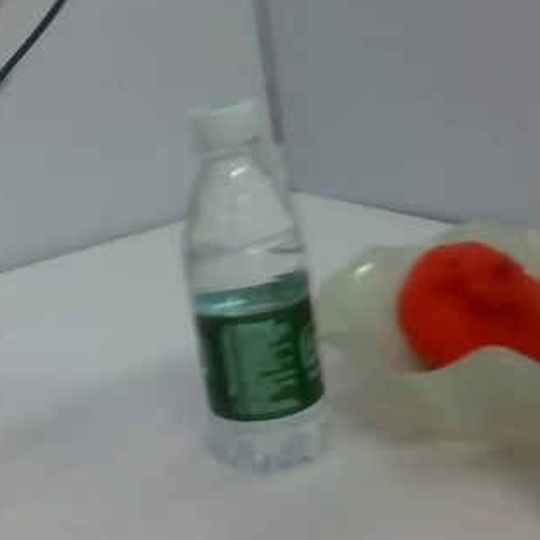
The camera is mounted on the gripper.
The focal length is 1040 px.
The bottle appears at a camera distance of 48.7 centimeters.
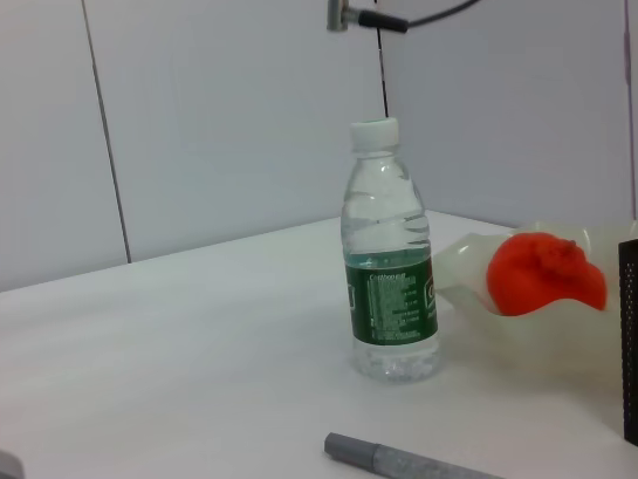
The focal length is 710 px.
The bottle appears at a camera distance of 46.8 centimeters.
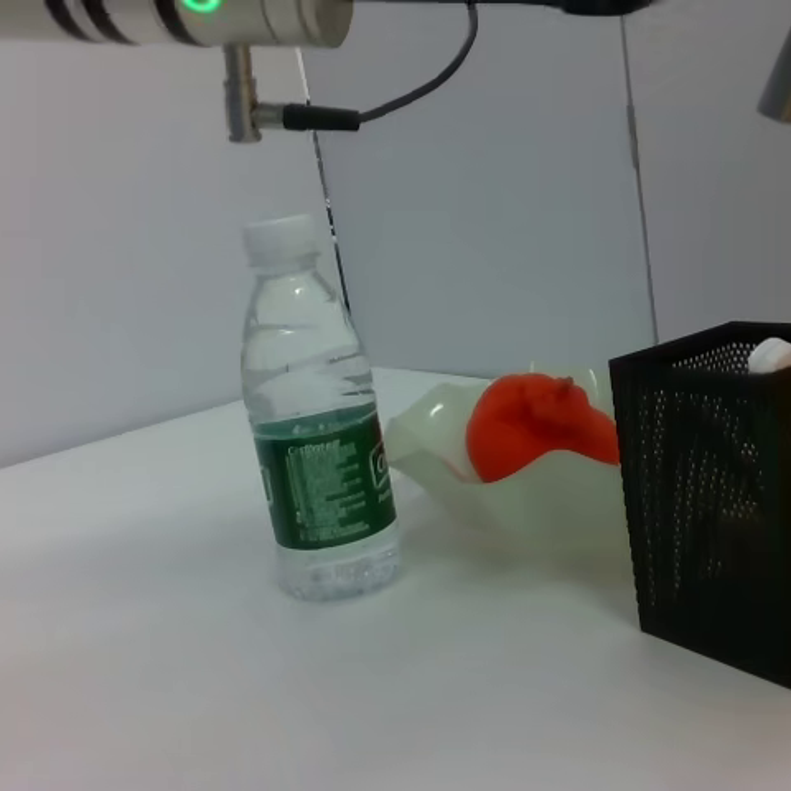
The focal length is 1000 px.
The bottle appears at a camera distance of 44.5 centimeters.
